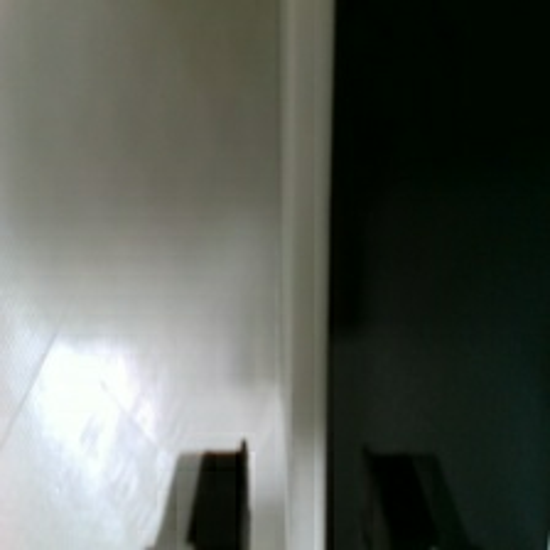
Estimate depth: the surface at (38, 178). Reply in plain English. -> From the viewpoint of this photo, the surface at (38, 178) is 9.0 cm away.
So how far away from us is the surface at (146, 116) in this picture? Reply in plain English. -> In this image, the depth of the surface at (146, 116) is roughly 8.9 cm.
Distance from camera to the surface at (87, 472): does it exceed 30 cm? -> no
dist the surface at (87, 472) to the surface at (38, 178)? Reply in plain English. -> Measured in 3D, the distance from the surface at (87, 472) to the surface at (38, 178) is 4.7 cm.
